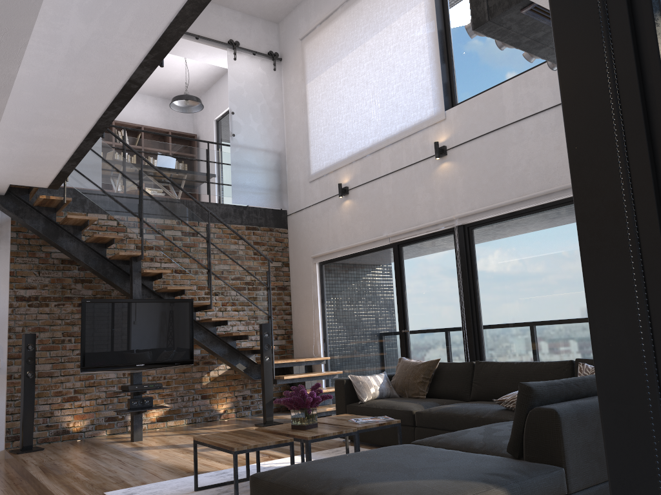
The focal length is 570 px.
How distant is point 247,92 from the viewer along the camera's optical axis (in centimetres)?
852

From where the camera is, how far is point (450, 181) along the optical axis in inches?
236

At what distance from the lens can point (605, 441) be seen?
0.93m

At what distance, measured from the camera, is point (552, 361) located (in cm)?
448

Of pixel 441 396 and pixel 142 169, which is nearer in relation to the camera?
pixel 441 396

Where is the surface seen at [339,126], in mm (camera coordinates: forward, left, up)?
(7651, -116, 1744)

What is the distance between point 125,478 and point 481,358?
339 centimetres

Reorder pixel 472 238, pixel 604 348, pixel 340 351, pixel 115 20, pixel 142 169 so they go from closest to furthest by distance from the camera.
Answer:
pixel 604 348 → pixel 115 20 → pixel 472 238 → pixel 142 169 → pixel 340 351

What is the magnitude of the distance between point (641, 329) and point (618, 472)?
234mm

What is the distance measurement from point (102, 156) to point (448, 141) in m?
3.73

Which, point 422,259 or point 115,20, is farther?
point 422,259

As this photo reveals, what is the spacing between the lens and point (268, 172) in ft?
27.9

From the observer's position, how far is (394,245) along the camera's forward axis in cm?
675

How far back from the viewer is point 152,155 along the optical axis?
25.2 feet

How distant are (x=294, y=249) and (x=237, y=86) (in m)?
2.53

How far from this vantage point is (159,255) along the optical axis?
24.3ft

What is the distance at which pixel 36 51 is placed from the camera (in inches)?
129

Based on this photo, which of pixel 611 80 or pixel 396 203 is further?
pixel 396 203

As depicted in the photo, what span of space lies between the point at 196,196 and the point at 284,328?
13.8 feet

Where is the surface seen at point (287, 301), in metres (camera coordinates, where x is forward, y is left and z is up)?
(8.43, 0.63, -0.66)

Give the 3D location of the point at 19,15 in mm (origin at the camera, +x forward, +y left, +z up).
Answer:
(2174, 1180, 915)

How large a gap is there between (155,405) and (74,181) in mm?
2893

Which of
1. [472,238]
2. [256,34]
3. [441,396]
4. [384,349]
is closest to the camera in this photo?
[441,396]
